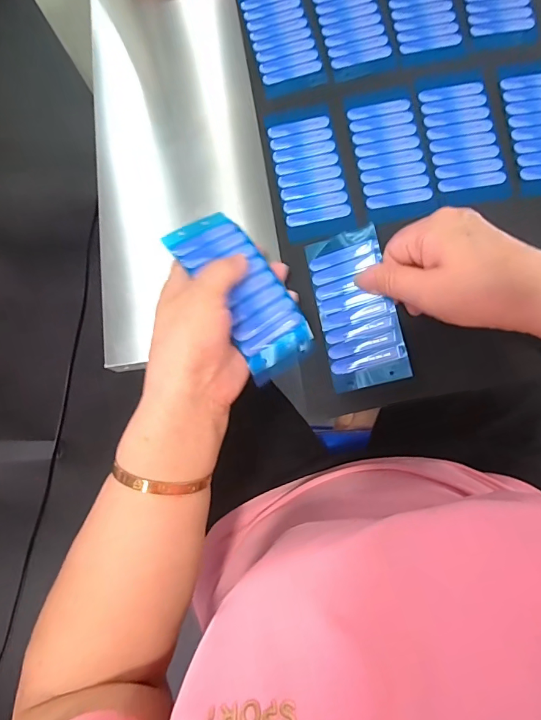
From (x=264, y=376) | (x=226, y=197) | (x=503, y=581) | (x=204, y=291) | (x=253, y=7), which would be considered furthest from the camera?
(x=226, y=197)

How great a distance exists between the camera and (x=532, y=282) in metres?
0.226

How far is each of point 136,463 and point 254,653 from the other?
0.383 feet

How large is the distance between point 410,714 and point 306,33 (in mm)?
470

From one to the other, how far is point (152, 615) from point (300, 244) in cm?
27.7

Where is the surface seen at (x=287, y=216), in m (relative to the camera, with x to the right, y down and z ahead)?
(0.014, -0.115, 0.339)

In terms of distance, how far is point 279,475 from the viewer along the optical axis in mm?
454

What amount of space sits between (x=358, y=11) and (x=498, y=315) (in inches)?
12.38

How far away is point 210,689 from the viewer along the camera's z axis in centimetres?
16.7

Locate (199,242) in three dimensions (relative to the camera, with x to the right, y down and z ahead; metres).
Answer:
(-0.049, -0.081, 0.293)

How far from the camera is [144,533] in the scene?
0.824 feet

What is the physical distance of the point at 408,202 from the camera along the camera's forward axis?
334 millimetres

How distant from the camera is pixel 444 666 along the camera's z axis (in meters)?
0.162

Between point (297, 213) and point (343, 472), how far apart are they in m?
0.228

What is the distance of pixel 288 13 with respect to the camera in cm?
37.7

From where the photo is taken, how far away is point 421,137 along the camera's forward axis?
342 mm

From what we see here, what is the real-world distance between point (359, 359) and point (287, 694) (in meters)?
0.200

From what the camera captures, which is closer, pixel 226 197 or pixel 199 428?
pixel 199 428

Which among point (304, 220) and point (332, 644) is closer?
point (332, 644)

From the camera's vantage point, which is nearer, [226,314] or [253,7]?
[226,314]

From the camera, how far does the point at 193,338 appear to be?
239 mm

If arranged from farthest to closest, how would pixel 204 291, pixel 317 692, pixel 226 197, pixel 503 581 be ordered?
1. pixel 226 197
2. pixel 204 291
3. pixel 503 581
4. pixel 317 692

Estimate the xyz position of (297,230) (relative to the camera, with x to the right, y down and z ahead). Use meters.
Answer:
(0.021, -0.103, 0.336)
